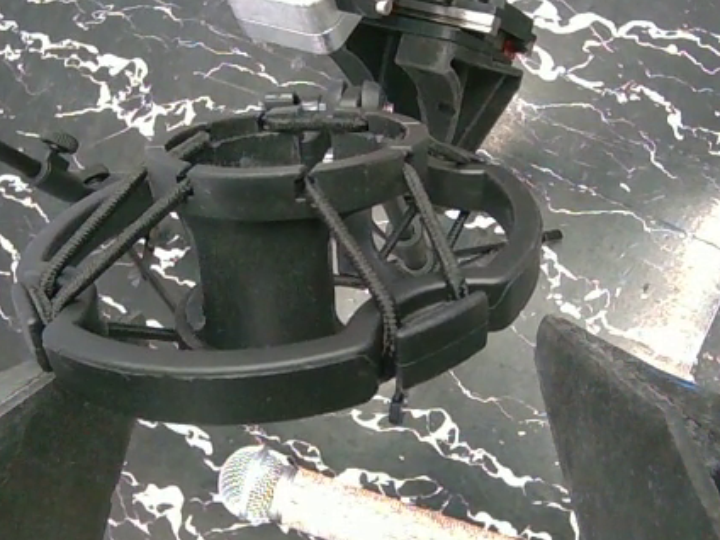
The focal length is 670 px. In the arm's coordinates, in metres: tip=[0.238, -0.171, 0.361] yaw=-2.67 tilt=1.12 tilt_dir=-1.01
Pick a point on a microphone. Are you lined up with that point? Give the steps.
Microphone: at (265, 489)
Going straight down, the gripper lands at: (340, 331)
Error right in the image ≈ -0.105 m
Error up in the image ≈ -0.070 m
Image right, in the arm's axes = (cos(yaw), sin(yaw)) = (cos(-2.67), sin(-2.67)) = (-0.891, -0.454)
Image up, in the arm's axes = (-sin(yaw), cos(yaw)) = (0.454, -0.891)
Move = error right · image right + error up · image up = -0.105 · (-0.891, -0.454) + (-0.070) · (0.454, -0.891) = (0.062, 0.110) m
Goal = tip + move = (0.238, -0.171) + (0.062, 0.110) = (0.300, -0.061) m
Distance to move = √(0.062² + 0.110²) = 0.126 m
Lined up (within 0.02 m)? 0.126 ≥ 0.02, so no
